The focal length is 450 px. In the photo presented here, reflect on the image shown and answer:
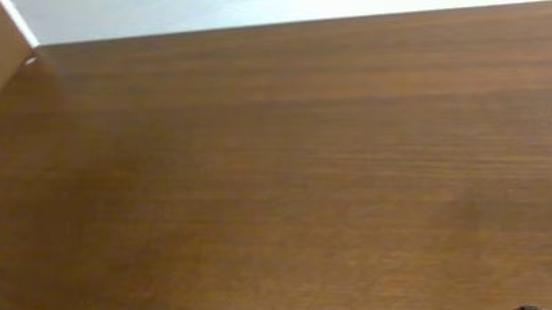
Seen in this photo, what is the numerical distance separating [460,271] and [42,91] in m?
0.56

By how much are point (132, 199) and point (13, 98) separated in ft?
0.99

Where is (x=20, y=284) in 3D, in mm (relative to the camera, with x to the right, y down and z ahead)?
(-223, 113, 397)

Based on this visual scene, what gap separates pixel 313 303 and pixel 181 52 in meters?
0.39

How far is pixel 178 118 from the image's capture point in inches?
19.83

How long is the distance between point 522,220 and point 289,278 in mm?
181

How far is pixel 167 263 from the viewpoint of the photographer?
1.238ft

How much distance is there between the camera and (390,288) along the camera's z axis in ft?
1.04

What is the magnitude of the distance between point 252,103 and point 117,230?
0.620 feet

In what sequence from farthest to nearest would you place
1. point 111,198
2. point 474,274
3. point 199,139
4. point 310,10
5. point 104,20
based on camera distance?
point 104,20, point 310,10, point 199,139, point 111,198, point 474,274

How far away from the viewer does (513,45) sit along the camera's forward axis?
1.516 feet

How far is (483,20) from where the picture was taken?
1.641 feet

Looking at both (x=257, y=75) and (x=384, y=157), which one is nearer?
(x=384, y=157)

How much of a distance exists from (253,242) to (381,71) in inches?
9.25

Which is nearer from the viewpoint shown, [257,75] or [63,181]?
[63,181]

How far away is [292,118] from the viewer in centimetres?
46.2

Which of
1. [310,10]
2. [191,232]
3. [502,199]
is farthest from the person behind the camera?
[310,10]

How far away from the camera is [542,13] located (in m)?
0.48

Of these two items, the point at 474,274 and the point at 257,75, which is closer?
the point at 474,274

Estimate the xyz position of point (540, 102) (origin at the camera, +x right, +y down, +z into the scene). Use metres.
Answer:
(0.242, -0.048, 0.402)

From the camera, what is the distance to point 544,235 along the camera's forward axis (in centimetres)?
31.7

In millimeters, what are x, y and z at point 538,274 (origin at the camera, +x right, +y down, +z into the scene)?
(181, 82, 299)

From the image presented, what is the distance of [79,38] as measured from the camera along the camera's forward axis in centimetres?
67.7
